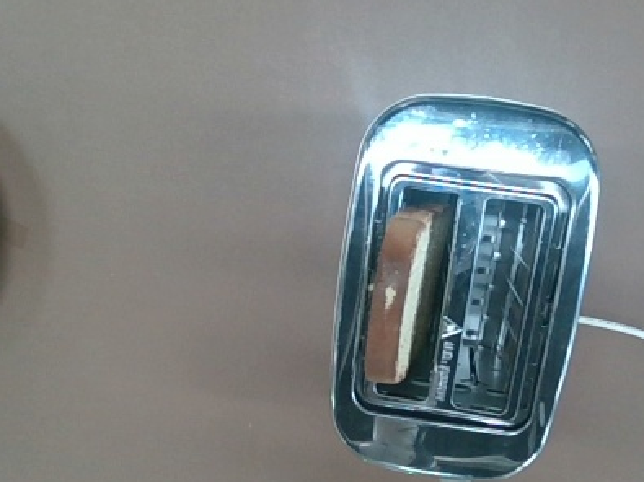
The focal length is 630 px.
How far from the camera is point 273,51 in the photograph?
0.580 meters

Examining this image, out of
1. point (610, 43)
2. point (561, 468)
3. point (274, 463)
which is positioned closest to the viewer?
point (610, 43)

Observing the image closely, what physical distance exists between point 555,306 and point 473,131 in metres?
0.121

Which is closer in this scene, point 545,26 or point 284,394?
point 545,26

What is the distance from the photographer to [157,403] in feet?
2.115

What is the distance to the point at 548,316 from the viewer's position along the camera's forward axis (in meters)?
0.390

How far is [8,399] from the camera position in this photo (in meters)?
0.678

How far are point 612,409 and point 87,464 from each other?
538 millimetres

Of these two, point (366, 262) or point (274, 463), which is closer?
point (366, 262)

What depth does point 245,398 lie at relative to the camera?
2.052ft

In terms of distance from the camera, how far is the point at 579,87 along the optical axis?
0.532m

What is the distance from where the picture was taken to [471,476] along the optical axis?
40.7 centimetres

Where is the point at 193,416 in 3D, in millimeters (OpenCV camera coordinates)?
(-130, 178, 639)

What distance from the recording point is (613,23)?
20.53 inches

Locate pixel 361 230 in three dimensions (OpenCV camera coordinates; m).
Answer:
(0.026, -0.006, 0.404)

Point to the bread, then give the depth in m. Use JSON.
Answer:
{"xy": [405, 298], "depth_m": 0.349}

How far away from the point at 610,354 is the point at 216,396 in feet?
1.254

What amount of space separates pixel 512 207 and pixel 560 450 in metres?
0.306
